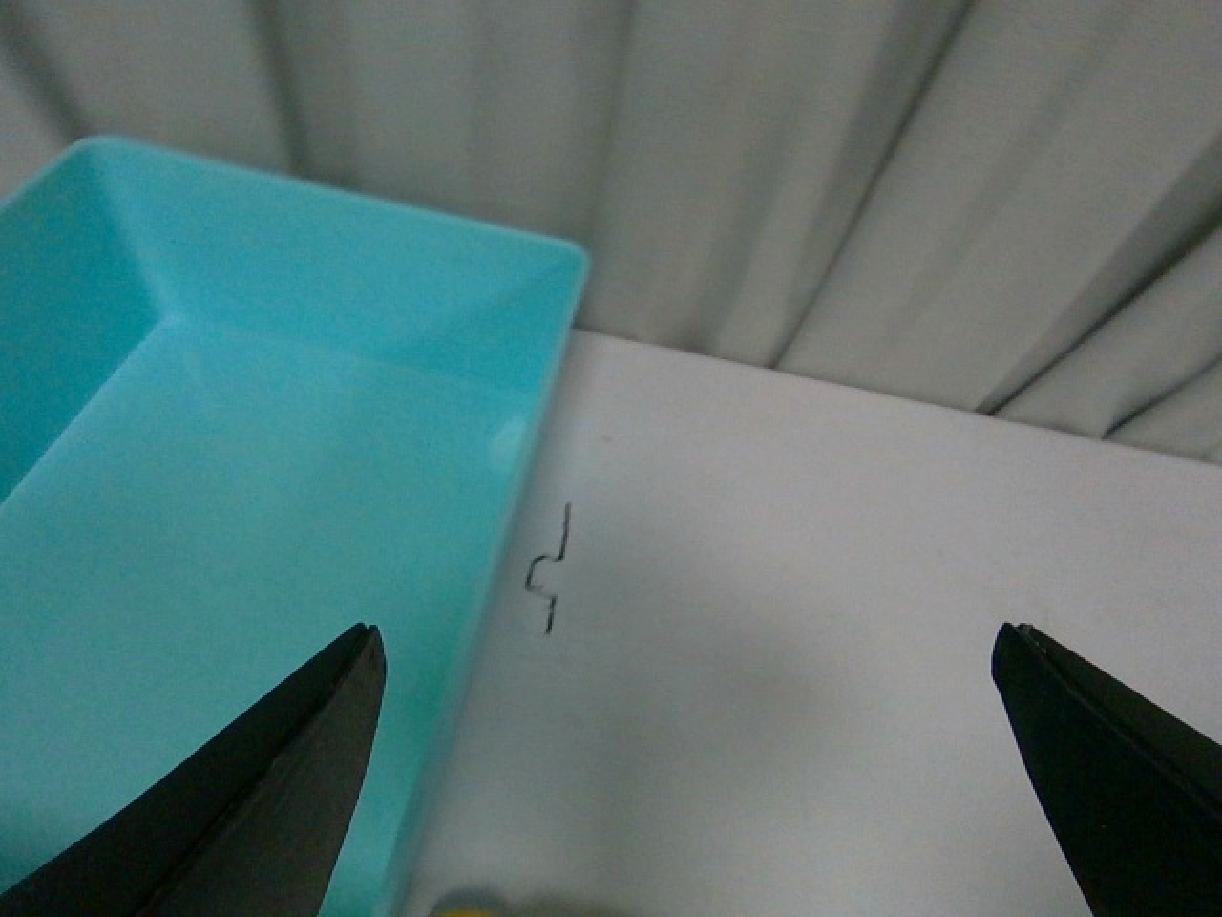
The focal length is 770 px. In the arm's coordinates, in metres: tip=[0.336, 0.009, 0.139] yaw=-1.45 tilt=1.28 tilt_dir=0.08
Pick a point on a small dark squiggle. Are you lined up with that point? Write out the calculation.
Small dark squiggle: pixel (566, 533)
Going straight down, the gripper lands: below the image
Gap right in the image ~ 0.002 m
Gap up in the image ~ 0.180 m
Image right, in the arm's axes = (cos(yaw), sin(yaw)) = (cos(-1.45), sin(-1.45)) = (0.121, -0.993)
Image up, in the arm's axes = (-sin(yaw), cos(yaw)) = (0.993, 0.121)
Move = gap right * image right + gap up * image up = 0.002 * (0.121, -0.993) + 0.180 * (0.993, 0.121) = (0.179, 0.020) m
New position = tip + move = (0.336, 0.009) + (0.179, 0.020) = (0.515, 0.029) m
Length of the move = sqrt(0.179**2 + 0.020**2) = 0.180 m
Lined up (within 0.02 m)? 0.180 >= 0.02, so no
